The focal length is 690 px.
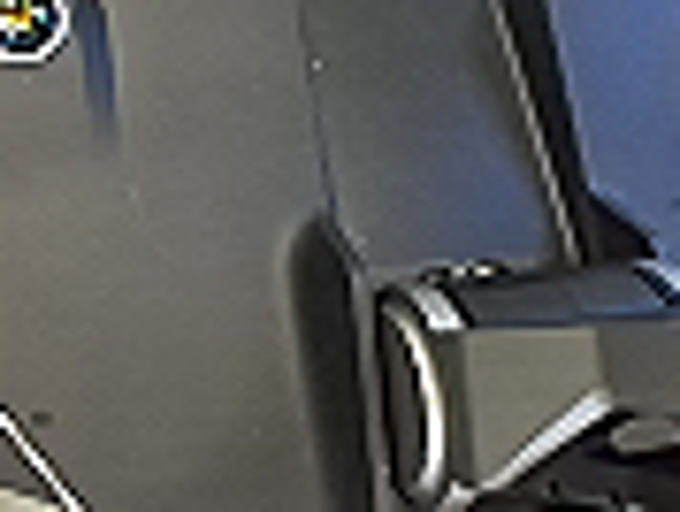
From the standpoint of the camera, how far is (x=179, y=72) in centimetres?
42.6

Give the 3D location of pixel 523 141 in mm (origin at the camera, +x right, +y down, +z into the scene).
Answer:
(138, -86, 532)

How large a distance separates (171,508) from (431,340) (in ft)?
0.548

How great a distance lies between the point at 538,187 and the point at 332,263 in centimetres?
20.5

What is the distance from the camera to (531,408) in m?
0.307

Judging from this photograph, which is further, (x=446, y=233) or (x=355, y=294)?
(x=446, y=233)

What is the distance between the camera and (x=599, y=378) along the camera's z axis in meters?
0.276

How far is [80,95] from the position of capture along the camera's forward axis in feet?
1.324

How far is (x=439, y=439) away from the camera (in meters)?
0.342

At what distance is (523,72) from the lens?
1.779ft

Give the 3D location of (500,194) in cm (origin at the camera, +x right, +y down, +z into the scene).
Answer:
(11.6, -4.4, 51.3)

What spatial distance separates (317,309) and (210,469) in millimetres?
107

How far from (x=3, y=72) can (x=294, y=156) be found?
17.3cm

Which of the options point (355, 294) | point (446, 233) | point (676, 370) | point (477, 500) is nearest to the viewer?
point (676, 370)

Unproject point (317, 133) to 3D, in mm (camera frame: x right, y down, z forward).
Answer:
(-15, -77, 441)

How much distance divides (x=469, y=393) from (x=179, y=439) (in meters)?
0.161

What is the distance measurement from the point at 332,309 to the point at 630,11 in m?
0.347

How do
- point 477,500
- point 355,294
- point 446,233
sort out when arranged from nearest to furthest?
point 355,294
point 477,500
point 446,233

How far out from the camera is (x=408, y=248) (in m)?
0.474

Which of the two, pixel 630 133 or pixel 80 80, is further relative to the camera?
pixel 630 133

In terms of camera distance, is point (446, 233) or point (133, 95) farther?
point (446, 233)

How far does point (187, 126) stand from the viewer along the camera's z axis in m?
0.419

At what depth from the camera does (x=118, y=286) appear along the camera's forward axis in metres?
0.388
